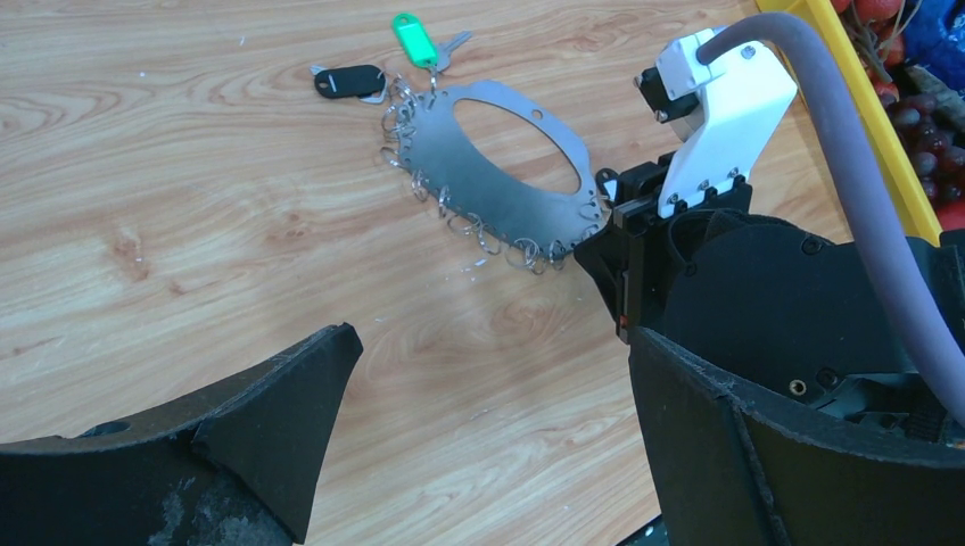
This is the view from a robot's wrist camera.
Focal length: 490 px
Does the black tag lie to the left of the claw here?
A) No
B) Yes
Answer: B) Yes
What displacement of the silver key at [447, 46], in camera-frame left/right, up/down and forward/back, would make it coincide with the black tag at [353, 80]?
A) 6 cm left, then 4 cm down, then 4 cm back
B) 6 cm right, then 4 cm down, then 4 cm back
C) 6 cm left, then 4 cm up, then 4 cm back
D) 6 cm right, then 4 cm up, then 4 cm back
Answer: A) 6 cm left, then 4 cm down, then 4 cm back
